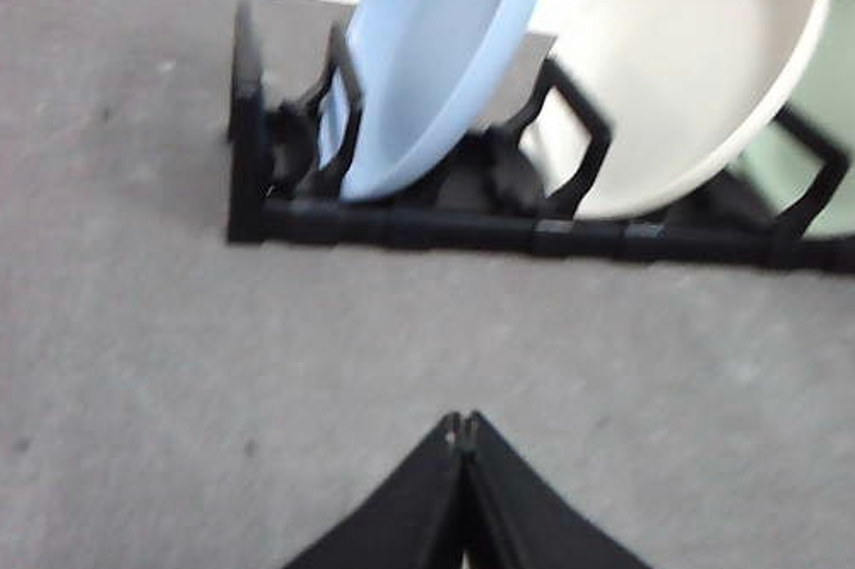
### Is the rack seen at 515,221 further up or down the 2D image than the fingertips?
Up.

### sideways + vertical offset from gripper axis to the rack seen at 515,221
Right by 2.9 cm, down by 4.5 cm.

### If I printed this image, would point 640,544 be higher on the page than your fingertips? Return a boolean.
False.

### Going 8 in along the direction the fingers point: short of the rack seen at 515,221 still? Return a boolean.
True

